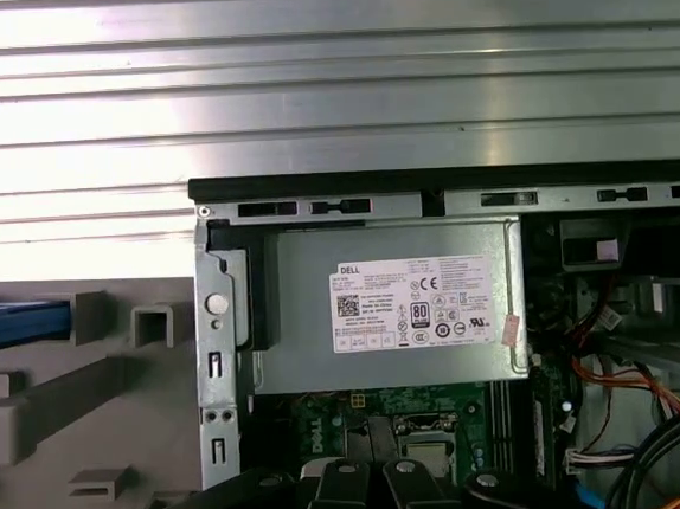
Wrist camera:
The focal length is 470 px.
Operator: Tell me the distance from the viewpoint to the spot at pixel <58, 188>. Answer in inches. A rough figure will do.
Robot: 15 inches
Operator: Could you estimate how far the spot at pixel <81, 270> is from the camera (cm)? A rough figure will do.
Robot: 38 centimeters
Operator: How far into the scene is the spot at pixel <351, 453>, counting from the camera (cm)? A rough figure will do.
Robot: 13 centimeters
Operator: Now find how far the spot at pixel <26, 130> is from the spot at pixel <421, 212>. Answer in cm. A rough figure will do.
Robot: 34 centimeters
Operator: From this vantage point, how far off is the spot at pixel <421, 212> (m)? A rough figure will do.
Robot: 0.21 meters
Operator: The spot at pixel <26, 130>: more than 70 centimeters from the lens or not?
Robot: no
